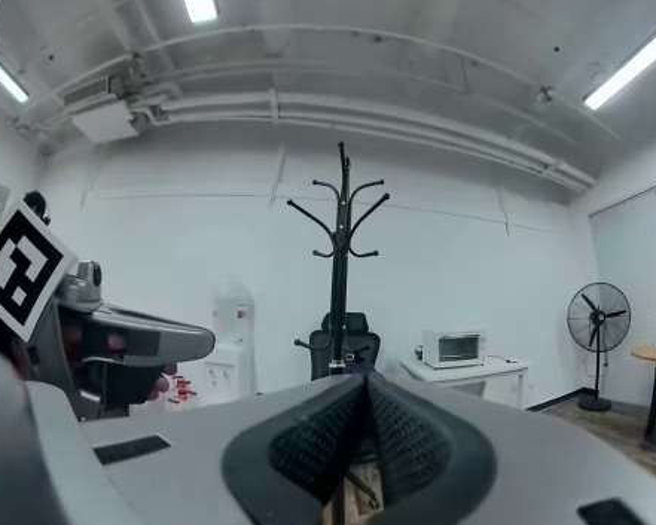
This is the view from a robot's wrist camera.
Could you estimate how far pixel (567,320) is from the camera (m)? Just the number. 1.63
Give a pixel on a coat stand, and its distance along the optical axis in m. (341,252), 0.79m
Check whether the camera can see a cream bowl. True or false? false
